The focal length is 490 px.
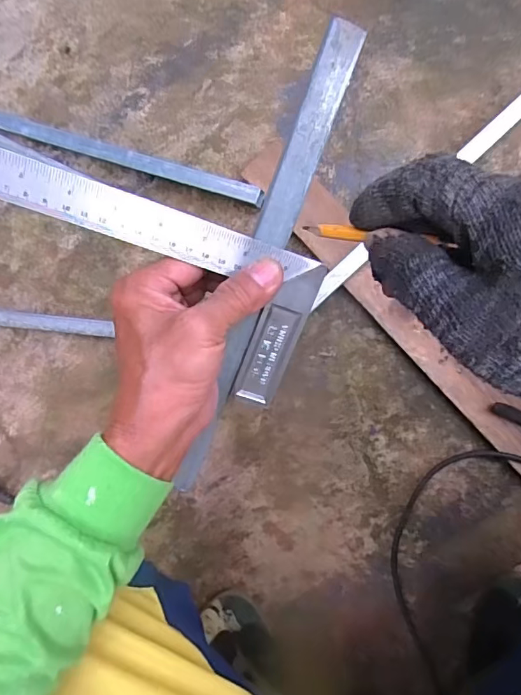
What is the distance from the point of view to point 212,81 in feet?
1.97

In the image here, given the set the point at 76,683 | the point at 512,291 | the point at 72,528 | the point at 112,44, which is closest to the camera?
the point at 512,291

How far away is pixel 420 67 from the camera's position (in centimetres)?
55.8

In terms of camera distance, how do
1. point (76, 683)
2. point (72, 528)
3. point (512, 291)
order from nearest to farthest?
point (512, 291), point (72, 528), point (76, 683)

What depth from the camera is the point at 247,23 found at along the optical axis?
59.3cm

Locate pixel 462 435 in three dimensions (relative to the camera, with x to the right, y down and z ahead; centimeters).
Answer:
(22.9, 9.9, 54.9)

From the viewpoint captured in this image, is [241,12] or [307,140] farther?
[241,12]

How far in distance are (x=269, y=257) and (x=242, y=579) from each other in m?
0.45

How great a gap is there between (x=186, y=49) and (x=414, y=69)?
278 millimetres

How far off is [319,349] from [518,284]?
0.40 meters

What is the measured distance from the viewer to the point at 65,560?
24.8 cm

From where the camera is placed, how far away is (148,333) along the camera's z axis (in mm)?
258

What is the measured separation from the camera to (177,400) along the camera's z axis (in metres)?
0.26

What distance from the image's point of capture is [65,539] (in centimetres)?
23.7

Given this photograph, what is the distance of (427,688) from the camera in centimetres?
54.5

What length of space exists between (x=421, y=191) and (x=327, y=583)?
0.50 m

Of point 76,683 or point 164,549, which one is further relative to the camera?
point 164,549

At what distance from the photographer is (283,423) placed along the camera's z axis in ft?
1.91

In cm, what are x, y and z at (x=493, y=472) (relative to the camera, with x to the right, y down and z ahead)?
(26.0, 13.9, 54.3)

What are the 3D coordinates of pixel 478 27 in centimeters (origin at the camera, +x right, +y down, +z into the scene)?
(24.5, -36.1, 54.8)

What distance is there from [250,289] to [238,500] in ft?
1.25

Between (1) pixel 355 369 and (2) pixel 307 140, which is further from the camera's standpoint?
(1) pixel 355 369

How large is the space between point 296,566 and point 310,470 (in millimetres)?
115
